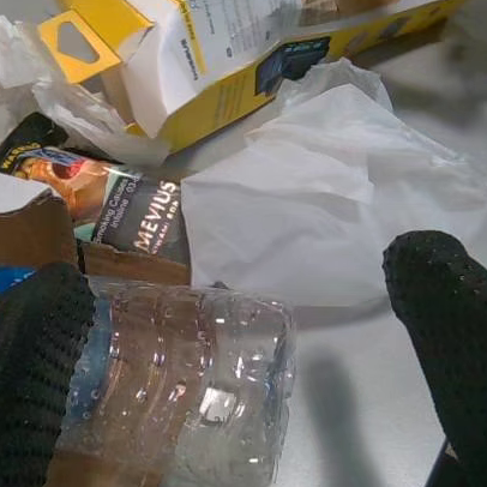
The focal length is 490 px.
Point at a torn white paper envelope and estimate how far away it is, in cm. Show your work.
Location: (306, 246)
Opposite edges: (205, 285), (432, 140)
Span in the image = √((432 − 205)² + (285 − 140)²) = 269 px
Physical span ≈ 8.3 cm
Depth = focal length × physical span / span in the image = 490 × 8.3 / 269 = 15.1 cm
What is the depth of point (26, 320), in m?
0.076
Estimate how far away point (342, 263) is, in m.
0.158
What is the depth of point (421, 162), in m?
0.145
